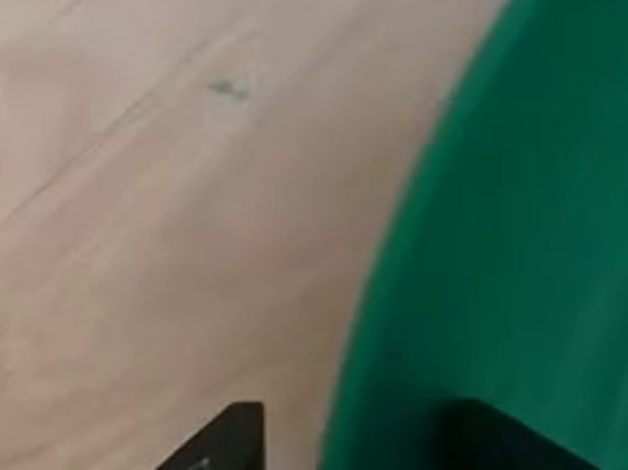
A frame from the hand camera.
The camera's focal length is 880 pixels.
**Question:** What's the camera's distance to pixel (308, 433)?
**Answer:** Along the camera's viewing axis, pixel (308, 433) is 12 cm out.

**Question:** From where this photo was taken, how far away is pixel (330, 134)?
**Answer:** The camera depth at pixel (330, 134) is 12 cm.

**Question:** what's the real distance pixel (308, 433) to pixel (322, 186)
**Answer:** Pixel (322, 186) lies at a distance from pixel (308, 433) of about 4 cm.

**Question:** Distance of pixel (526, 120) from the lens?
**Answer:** Along the camera's viewing axis, pixel (526, 120) is 12 cm out.

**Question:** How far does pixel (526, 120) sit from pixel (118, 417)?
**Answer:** Pixel (118, 417) and pixel (526, 120) sit about 7 cm from each other.

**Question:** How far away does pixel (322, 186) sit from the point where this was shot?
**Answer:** Looking through the camera, pixel (322, 186) is about 12 cm away.

